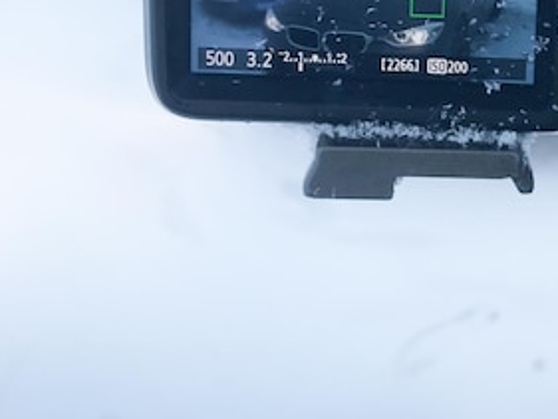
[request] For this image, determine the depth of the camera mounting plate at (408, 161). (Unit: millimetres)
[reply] 317
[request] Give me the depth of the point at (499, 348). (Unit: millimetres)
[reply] 424
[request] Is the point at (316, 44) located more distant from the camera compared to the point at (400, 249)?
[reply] no
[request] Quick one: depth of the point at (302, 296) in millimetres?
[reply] 429
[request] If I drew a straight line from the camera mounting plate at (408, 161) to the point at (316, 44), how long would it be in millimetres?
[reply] 25
